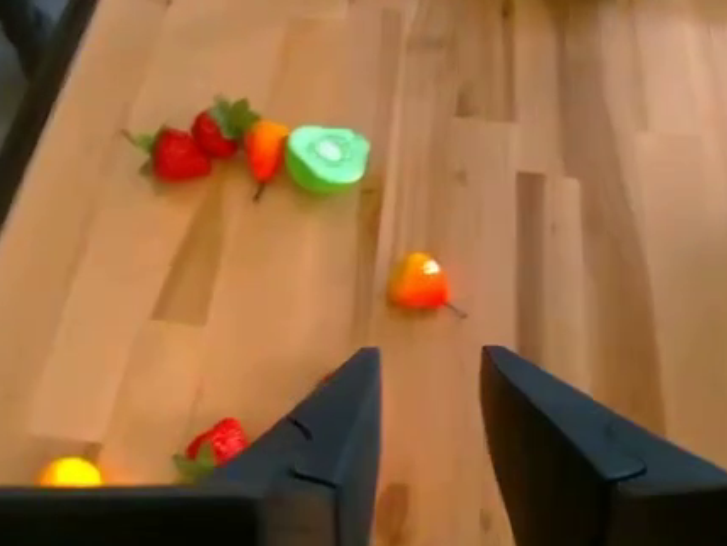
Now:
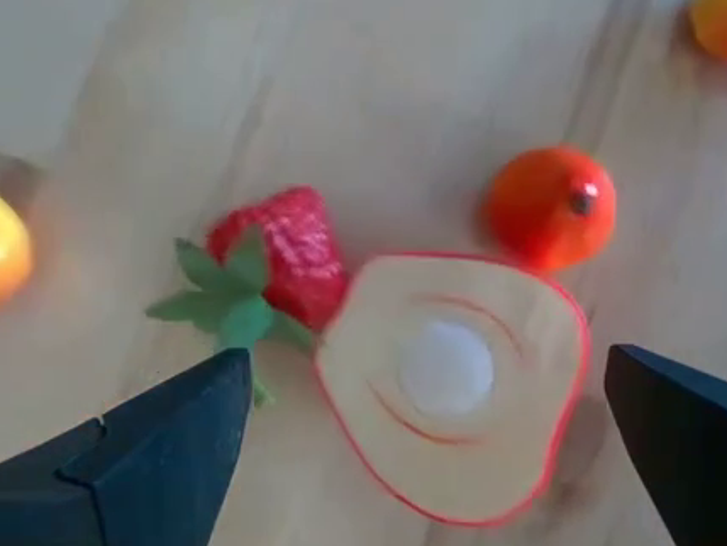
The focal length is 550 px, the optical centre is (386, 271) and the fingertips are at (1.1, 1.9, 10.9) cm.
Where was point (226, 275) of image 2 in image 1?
[197, 465]
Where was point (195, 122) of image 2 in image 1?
[171, 402]
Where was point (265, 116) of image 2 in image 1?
[204, 391]
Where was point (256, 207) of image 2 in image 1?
[207, 432]
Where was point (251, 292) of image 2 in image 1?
[209, 469]
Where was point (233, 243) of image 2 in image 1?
[198, 450]
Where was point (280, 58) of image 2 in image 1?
[206, 363]
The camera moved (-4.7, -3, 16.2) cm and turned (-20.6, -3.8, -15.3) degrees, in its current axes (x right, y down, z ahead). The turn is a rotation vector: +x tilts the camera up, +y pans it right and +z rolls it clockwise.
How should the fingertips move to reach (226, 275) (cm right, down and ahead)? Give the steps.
Match in image 1: (197, 465)
Lens distortion: small
Corrected for the turn = (197, 465) rotated by (20.6, 3.8, 15.3) degrees = (228, 212)
Parallax in y = 212 - 275 = -63 px
Pixels from centre = 212 - 271 = -59 px
Depth = (focal length * move down - pixels from centre * move ahead) / parallax = (550 * (-3) - (-59) * 16.2) / (-63) = (-1650 - (-955.8)) / (-63) = -694.2 / (-63) = 11.0 cm
Right of the camera = (x - centre x) * depth / focal length = (226 - 386) * 11.0 / 550 = -3.2 cm
Down from the camera = (y - centre y) * depth / focal length = (275 - 271) * 11.0 / 550 = 0.1 cm
Offset = (right, down, depth) - fingertips = (-3.2, 0.1, 11.0) - (1.1, 1.9, 10.9) = (-4.3, -1.8, 0.1) cm
If I closed now, would that point be between the fingertips? maybe
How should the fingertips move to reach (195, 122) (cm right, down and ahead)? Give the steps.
Match in image 1: (171, 402)
Lens distortion: small
Corrected for the turn = (171, 402) rotated by (20.6, 3.8, 15.3) degrees = (212, 148)
Parallax in y = 148 - 122 = 26 px
Pixels from centre = 148 - 271 = -123 px
Depth = (focal length * move down - pixels from centre * move ahead) / parallax = (550 * (-3) - (-123) * 16.2) / 26 = (-1650 - (-1992.6)) / 26 = 342.6 / 26 = 13.2 cm
Right of the camera = (x - centre x) * depth / focal length = (195 - 386) * 13.2 / 550 = -4.6 cm
Down from the camera = (y - centre y) * depth / focal length = (122 - 271) * 13.2 / 550 = -3.6 cm
Offset = (right, down, depth) - fingertips = (-4.6, -3.6, 13.2) - (1.1, 1.9, 10.9) = (-5.7, -5.5, 2.3) cm
If I closed now, would that point be between the fingertips? no
